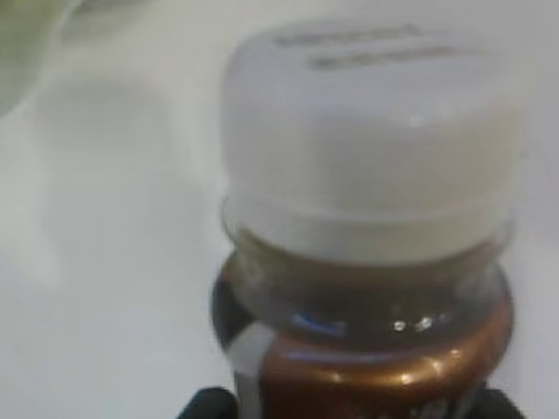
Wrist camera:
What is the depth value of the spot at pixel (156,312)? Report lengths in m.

0.210 meters

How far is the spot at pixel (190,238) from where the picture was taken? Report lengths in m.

0.211 meters

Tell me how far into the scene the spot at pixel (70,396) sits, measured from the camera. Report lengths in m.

0.211 meters

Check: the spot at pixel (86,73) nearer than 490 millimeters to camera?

yes

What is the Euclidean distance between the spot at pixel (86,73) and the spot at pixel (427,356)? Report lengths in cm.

16.3 centimeters

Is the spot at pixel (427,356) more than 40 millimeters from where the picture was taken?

yes

